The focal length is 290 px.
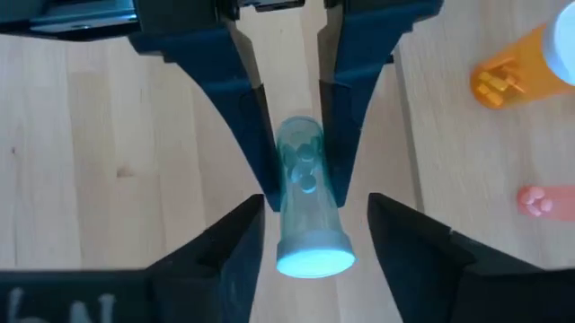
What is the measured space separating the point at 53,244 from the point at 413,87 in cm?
39.4

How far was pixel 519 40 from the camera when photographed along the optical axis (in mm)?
173

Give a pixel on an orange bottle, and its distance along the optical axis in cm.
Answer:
(512, 72), 17.9 cm

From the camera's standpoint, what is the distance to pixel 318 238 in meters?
0.087

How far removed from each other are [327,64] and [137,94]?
30.6 cm

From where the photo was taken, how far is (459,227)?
19.4 cm

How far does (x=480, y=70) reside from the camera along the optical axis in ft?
0.657

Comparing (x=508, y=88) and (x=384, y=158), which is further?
(x=384, y=158)

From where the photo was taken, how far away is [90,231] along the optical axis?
0.321 m

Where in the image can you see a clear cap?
(313, 256)

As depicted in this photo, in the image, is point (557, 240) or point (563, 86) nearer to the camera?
point (563, 86)

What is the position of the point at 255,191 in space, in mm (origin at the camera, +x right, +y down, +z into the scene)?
(-35, 35, 333)

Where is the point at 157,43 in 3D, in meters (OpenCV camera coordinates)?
(-0.037, -0.034, 0.084)

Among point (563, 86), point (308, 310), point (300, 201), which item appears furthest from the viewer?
point (308, 310)

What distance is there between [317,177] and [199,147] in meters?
0.257

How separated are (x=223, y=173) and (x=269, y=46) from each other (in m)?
0.163

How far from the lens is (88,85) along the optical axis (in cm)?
33.3

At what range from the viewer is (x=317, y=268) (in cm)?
9.2

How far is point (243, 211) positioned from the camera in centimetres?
8.8
